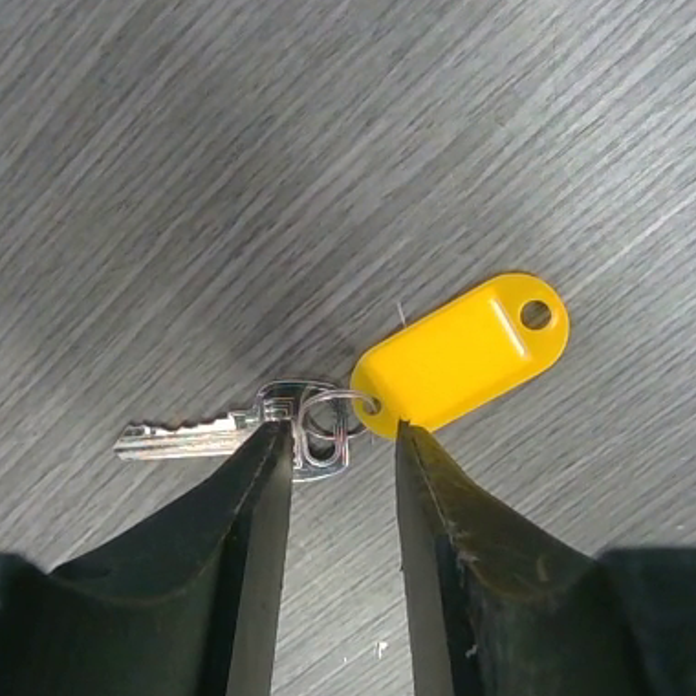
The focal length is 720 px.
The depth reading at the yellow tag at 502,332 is 0.151 m.
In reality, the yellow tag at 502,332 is 0.023 m wide.
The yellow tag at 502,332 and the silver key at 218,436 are 0.067 m apart.
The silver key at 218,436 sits 0.162 m from the camera.
